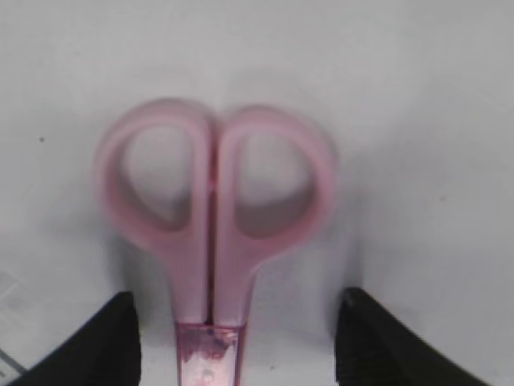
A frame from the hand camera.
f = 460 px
- Is the gap between the fingertips and the pink scissors at (214, 254) smaller than 3 centimeters? Yes or no?
= Yes
